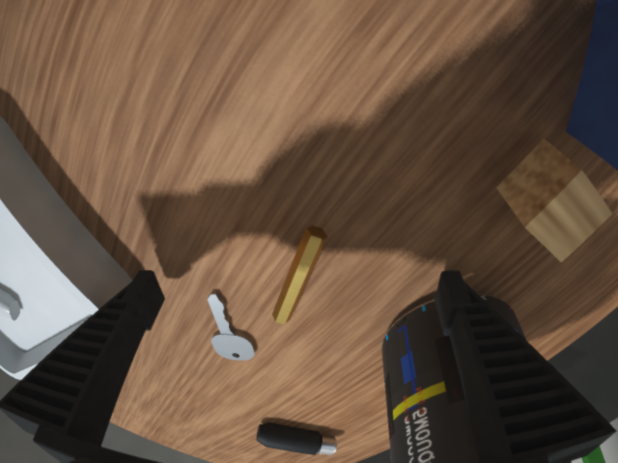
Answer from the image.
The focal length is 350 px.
Between the cube near (554, 200) and the tray near (4, 255), how much farther out is the latter? Roughly is fine. Spell it out.
six centimetres
Who is nearer to the camera, the plug near (295, 439) or the can near (429, 389)?
the can
What is the distance between the camera and the key near (227, 336)? Roughly is fine. Spell it out.
sixteen centimetres
Tell me: the surface at (366, 146) or the surface at (571, 287), which is nearer the camera?
the surface at (366, 146)
Find the depth of the surface at (287, 403). Roughly is fine. Spell it out.
twenty centimetres
